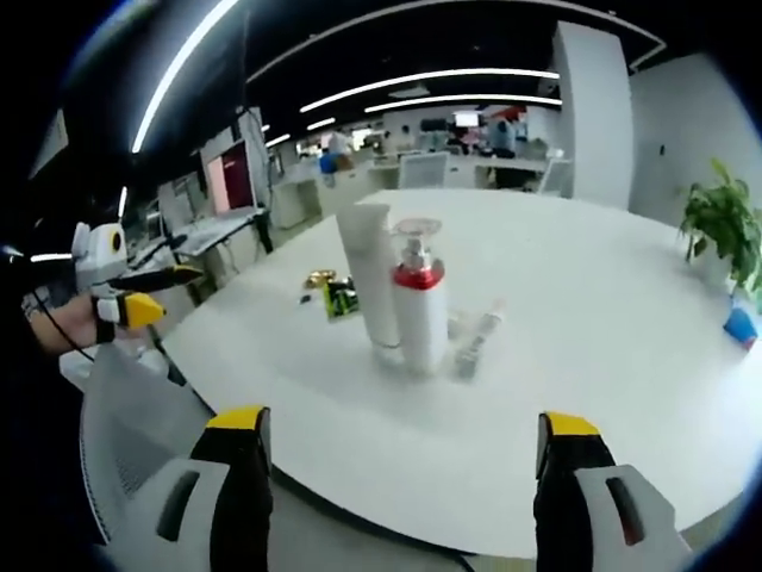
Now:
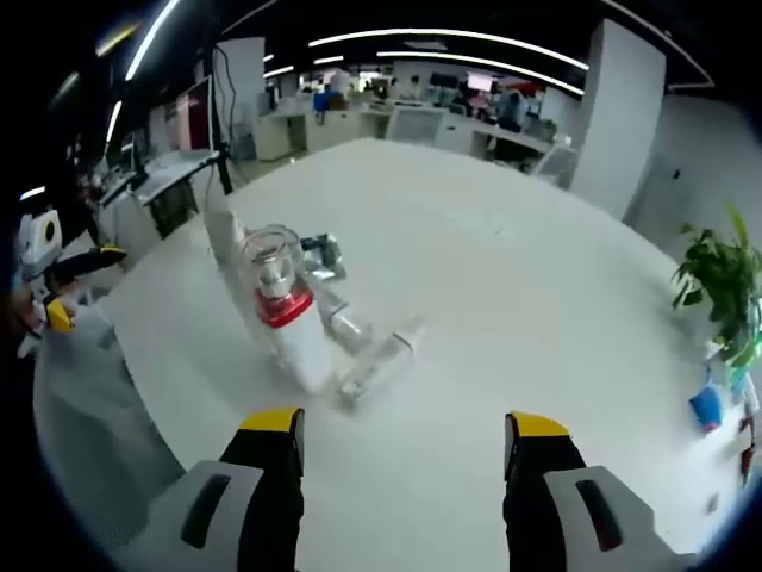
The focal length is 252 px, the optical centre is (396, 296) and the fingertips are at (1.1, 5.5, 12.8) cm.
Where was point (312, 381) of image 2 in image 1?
[433, 359]
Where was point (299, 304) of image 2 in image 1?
[438, 272]
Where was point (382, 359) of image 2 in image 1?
[485, 332]
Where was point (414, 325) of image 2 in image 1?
[496, 308]
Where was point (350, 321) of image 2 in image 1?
[446, 313]
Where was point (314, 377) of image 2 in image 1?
[435, 355]
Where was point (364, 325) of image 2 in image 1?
[459, 314]
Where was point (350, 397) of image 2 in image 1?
[470, 362]
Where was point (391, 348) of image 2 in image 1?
[489, 324]
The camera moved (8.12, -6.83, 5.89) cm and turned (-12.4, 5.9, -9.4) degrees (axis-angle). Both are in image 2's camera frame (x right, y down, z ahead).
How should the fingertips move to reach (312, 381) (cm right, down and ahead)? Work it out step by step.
Match in image 1: (433, 359)
Lens distortion: too large to triangulate
Depth by eye: about 20.6 cm
Right of the camera: about -7.4 cm
Down from the camera: about 7.6 cm
Offset = (right, down, depth) - fingertips = (-7.4, 7.6, 20.6) - (1.1, 5.5, 12.8) = (-8.5, 2.1, 7.8) cm
If I closed now, would that point be between the fingertips? no
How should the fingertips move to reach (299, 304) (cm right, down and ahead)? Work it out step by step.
Match in image 1: (438, 272)
Lens distortion: small
With the camera's turn undone = (438, 272) rotated by (12.4, -5.9, 9.4) degrees = (421, 221)
Parallax in x = 421 - 299 = 122 px
Pixels from centre = 421 - 396 = 25 px
Depth = (focal length * move right - pixels from centre * move ahead) / parallax = (252 * 8.12 - 25 * 5.89) / 122 = (2046.24 - 147.25) / 122 = 1898.99 / 122 = 15.6 cm
Right of the camera: about -6.3 cm
Down from the camera: about 0.5 cm
Offset = (right, down, depth) - fingertips = (-6.3, 0.5, 15.6) - (1.1, 5.5, 12.8) = (-7.4, -5.0, 2.8) cm
If I closed now, would that point be between the fingertips? no
